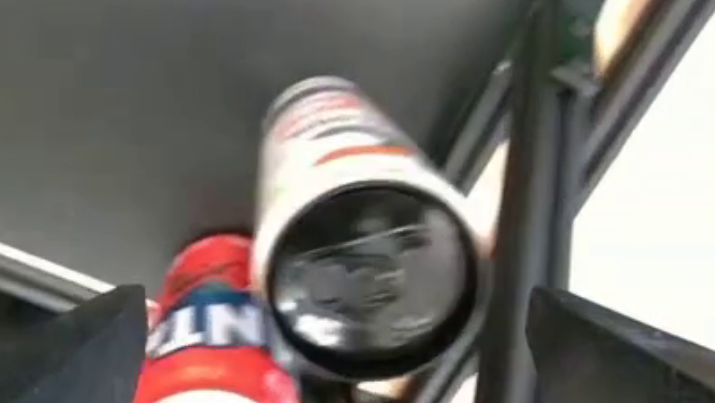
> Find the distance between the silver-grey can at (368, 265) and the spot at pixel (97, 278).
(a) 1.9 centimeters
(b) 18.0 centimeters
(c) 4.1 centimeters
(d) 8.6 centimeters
(b) 18.0 centimeters
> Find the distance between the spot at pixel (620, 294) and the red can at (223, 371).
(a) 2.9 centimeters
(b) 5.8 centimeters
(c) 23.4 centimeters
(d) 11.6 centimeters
(c) 23.4 centimeters
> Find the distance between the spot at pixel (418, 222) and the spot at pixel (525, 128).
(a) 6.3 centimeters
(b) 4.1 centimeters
(a) 6.3 centimeters
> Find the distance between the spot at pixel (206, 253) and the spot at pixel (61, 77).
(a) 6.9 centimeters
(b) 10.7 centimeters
(b) 10.7 centimeters
